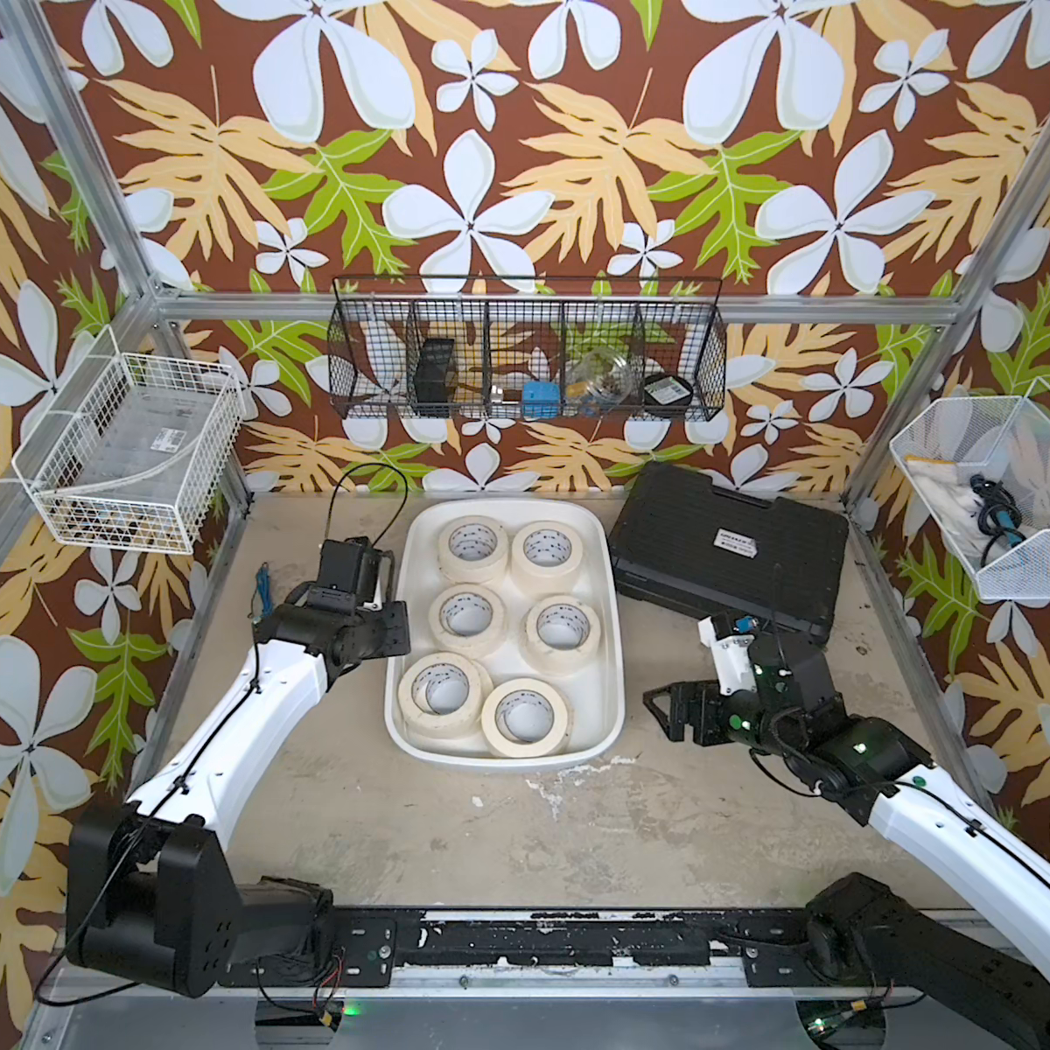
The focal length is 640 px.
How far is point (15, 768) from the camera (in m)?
0.70
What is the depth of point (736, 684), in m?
0.70
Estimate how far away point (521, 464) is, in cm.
123.3
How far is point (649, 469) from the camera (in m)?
1.20
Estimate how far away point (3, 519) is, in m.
0.64
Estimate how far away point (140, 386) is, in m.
0.87
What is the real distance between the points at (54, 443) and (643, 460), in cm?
91.0
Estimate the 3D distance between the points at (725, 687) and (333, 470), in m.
0.85
